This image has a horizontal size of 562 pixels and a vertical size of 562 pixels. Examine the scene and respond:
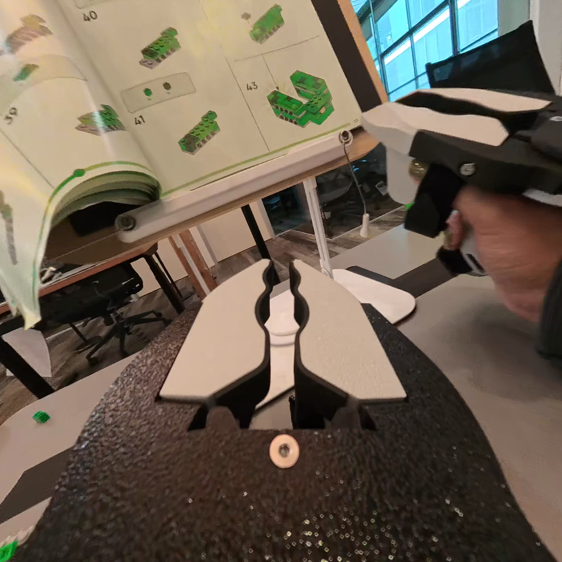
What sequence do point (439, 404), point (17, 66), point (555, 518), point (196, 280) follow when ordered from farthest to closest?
point (196, 280), point (17, 66), point (555, 518), point (439, 404)

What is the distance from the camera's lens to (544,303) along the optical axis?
13.3cm

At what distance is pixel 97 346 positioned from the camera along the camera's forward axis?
2030 mm

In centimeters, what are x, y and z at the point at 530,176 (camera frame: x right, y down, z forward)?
(11.3, -4.8, 11.2)

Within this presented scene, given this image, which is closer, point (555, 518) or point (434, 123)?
point (555, 518)

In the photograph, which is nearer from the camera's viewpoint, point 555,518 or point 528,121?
point 555,518

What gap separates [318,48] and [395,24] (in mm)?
6100

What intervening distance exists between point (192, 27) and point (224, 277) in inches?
110.17

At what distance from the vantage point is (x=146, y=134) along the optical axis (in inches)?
7.34

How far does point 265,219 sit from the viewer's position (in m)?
3.700

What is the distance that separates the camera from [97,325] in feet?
9.775

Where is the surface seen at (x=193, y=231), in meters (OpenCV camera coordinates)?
(-1.223, -0.695, 3.406)

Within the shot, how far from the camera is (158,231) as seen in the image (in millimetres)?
189

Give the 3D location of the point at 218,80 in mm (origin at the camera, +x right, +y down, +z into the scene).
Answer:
(-52, -165, 200)

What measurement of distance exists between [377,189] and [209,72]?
11.591 ft

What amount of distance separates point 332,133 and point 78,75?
18.1 centimetres

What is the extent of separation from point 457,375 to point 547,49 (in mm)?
4511

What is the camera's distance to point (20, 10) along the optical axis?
150mm

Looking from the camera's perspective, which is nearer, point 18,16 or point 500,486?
point 500,486

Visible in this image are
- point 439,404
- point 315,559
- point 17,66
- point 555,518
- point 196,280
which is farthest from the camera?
point 196,280

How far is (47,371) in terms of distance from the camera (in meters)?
1.863

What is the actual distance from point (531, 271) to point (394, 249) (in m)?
0.247

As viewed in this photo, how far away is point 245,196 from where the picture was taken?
0.203 m
